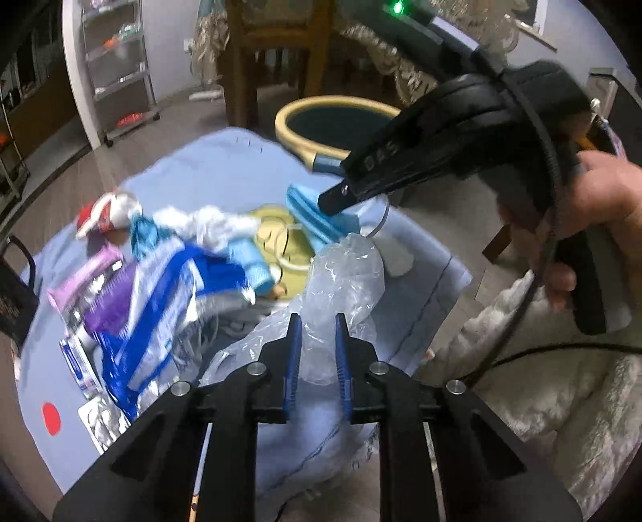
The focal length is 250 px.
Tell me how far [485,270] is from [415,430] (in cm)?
63.5

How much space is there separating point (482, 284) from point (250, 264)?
562mm

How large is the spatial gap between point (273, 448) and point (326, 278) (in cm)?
12.0

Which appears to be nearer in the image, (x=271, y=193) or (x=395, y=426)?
(x=395, y=426)

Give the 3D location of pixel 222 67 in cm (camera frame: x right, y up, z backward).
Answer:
(-36.1, 74.0, -66.7)

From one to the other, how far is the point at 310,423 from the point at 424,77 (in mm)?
553

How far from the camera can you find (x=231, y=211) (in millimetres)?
251

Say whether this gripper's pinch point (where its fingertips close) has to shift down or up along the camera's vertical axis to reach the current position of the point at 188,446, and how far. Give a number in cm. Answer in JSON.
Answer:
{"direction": "down", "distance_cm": 1.7}

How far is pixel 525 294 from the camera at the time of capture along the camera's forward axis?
0.195m

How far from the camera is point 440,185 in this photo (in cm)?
71.9

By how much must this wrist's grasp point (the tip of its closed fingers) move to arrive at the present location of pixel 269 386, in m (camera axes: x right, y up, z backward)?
(-0.015, -0.004, 0.061)

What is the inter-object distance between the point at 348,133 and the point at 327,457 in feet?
1.765

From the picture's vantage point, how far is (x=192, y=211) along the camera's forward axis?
0.253 m

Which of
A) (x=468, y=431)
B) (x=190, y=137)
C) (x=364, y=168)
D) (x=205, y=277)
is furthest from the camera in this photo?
(x=190, y=137)

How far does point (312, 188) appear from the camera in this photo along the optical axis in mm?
277

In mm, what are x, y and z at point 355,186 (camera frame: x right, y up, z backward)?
(18, 35, -111)

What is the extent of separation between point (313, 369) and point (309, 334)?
0.072 ft

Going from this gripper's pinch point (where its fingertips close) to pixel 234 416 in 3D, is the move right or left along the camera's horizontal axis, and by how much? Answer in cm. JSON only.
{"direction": "left", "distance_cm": 2.2}

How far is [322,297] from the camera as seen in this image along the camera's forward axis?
0.467 feet

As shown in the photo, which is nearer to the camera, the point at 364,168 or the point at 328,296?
the point at 364,168

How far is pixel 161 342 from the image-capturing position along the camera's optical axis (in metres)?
0.144

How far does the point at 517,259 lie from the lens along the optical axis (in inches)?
22.24

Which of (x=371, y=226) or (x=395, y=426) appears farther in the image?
(x=371, y=226)

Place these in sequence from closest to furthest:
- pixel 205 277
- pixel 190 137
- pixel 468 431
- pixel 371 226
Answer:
pixel 468 431
pixel 205 277
pixel 371 226
pixel 190 137

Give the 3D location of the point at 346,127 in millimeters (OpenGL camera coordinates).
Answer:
(61, 285, -464)

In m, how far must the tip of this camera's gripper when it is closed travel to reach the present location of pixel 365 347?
0.044

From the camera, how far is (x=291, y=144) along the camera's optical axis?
0.307 meters
